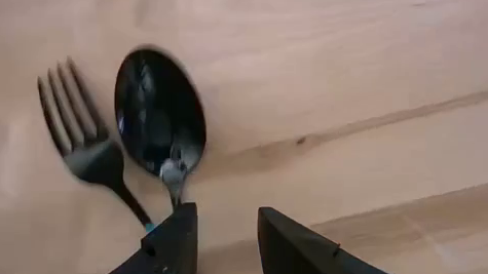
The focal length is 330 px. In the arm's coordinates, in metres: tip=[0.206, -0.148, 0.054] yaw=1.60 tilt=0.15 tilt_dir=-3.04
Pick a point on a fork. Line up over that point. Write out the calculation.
Fork: at (81, 141)
Spot straight below the gripper: (219, 179)
Offset right in the picture ≈ -0.061 m
Offset up in the picture ≈ 0.022 m
Picture right, in the arm's axes = (cos(yaw), sin(yaw)) = (cos(1.60), sin(1.60)) = (-0.029, 1.000)
Picture up, in the arm's axes = (-sin(yaw), cos(yaw)) = (-1.000, -0.029)
Move = offset right × picture right + offset up × picture up = -0.061 × (-0.029, 1.000) + 0.022 × (-1.000, -0.029) = (-0.020, -0.062) m
Goal = tip + move = (0.206, -0.148) + (-0.020, -0.062) = (0.186, -0.210) m
Distance to move = √((-0.020)² + (-0.062)²) = 0.065 m
Lined up before the move (within 0.02 m)? 0.065 ≥ 0.02, so no
